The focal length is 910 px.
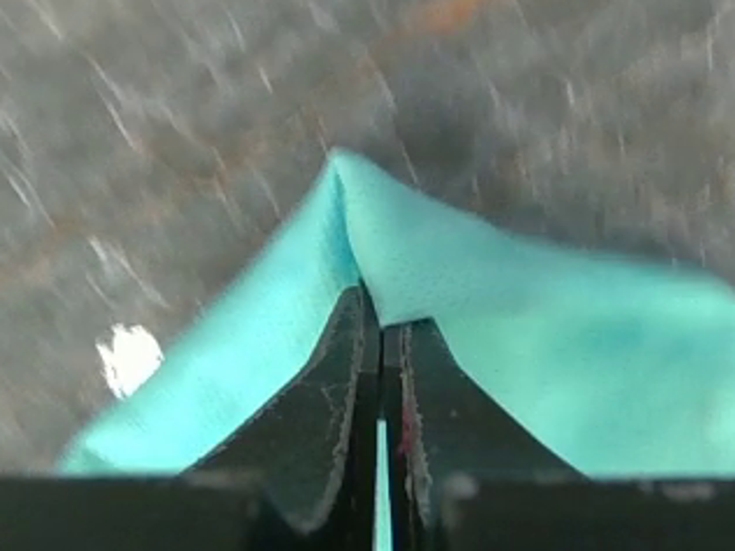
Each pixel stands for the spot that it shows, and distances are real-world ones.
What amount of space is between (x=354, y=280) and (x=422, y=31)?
4.8 centimetres

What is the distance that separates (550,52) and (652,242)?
0.135 feet

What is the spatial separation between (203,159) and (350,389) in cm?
8.5

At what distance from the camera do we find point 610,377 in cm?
17.2

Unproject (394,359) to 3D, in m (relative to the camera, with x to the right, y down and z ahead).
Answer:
(0.003, 0.010, 0.114)

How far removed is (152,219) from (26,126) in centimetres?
3.0

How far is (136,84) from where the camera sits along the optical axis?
17.3 cm

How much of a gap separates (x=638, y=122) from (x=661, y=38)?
1.6cm

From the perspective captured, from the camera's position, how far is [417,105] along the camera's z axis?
17.0cm

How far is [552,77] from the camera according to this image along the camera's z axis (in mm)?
167

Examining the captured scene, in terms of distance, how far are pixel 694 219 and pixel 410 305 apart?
0.057 meters

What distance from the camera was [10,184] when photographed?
178 mm

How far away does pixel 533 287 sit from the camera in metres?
0.169

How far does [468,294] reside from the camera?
167 millimetres

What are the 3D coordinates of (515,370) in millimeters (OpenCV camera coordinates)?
(28, 18, 173)

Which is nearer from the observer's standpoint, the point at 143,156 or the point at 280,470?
the point at 280,470

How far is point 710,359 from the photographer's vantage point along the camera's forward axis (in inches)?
6.68

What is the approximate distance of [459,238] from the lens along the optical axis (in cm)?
17.0

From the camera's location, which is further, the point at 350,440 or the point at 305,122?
the point at 305,122

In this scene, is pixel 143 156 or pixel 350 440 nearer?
pixel 350 440

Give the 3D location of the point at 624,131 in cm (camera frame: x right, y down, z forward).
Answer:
(4.9, -2.7, 16.8)
